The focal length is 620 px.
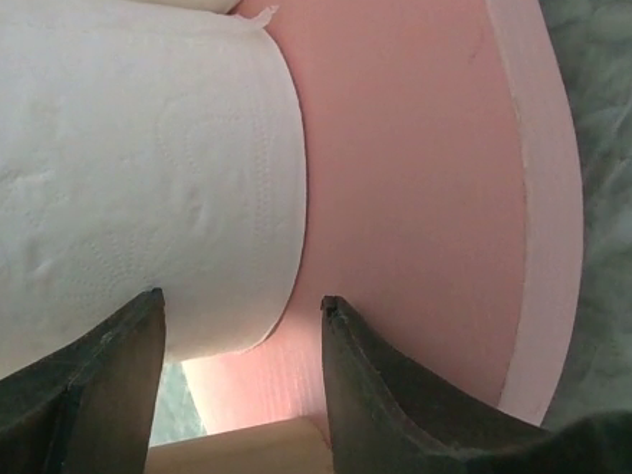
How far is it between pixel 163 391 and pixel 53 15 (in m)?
0.250

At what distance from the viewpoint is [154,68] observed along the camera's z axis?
0.144 metres

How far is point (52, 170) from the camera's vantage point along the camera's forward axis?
0.409 ft

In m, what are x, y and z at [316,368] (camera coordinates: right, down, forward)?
(0.000, 0.035, 0.165)

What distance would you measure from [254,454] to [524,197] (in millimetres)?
90

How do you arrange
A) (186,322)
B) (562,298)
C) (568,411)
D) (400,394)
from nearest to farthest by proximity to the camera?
(400,394) < (562,298) < (568,411) < (186,322)

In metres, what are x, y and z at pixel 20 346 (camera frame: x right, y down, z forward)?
(-0.064, 0.024, 0.129)

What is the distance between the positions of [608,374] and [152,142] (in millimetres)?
107

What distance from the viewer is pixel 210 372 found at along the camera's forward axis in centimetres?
22.7

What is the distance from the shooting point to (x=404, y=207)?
0.437 ft

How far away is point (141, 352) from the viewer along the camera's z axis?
11.9 cm

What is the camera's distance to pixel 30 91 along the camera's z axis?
4.92 inches

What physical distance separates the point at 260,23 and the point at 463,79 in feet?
0.267

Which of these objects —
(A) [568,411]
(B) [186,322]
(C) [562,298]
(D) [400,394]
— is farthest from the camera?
(B) [186,322]

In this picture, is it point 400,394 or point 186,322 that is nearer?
point 400,394

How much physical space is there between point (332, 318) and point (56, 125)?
70 millimetres

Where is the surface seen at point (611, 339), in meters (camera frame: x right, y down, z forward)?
(0.058, 0.020, 0.128)

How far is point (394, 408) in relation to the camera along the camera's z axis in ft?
0.268

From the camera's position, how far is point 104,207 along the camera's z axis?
131mm

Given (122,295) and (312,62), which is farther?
(312,62)

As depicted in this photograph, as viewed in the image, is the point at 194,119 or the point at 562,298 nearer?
the point at 562,298

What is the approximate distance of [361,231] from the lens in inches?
5.76

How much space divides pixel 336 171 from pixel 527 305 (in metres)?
0.060
